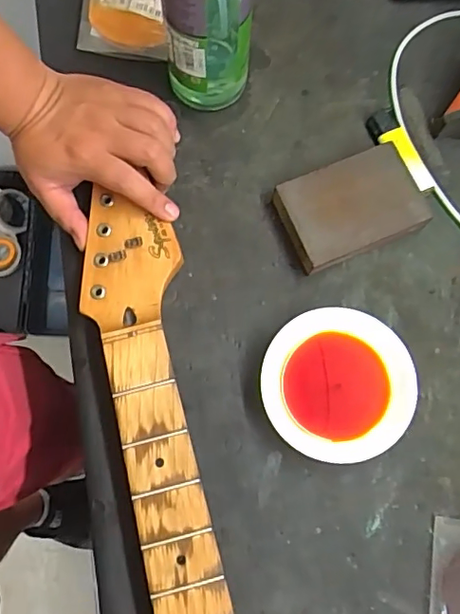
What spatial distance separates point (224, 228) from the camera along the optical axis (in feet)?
1.38

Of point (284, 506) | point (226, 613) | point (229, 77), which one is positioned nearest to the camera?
point (226, 613)

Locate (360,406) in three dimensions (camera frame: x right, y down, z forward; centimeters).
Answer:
(9.2, 7.0, 37.7)

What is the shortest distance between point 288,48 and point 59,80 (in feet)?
0.63

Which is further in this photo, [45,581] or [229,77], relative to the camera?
[45,581]

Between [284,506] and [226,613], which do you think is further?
[284,506]

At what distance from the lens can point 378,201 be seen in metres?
0.40

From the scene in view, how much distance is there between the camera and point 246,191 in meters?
0.43

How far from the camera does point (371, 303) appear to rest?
1.344 feet

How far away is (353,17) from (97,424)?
0.40 meters

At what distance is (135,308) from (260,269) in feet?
0.33

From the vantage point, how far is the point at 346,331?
1.255ft

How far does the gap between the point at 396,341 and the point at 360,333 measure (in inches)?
0.98

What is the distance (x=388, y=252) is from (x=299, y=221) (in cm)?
7.7

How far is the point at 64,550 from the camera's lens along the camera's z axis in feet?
3.37

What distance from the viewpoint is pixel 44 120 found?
391 millimetres

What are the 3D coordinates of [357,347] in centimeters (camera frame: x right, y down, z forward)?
(9.0, 2.9, 38.1)

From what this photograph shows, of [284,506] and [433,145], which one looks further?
[433,145]

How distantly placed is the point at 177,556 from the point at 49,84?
34.5cm

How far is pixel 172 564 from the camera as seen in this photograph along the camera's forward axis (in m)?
0.34

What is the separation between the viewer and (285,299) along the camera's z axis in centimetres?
40.9

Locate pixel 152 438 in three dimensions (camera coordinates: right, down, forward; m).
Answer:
(-0.051, 0.087, 0.353)

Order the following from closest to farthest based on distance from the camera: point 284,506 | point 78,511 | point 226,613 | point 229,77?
1. point 226,613
2. point 284,506
3. point 229,77
4. point 78,511
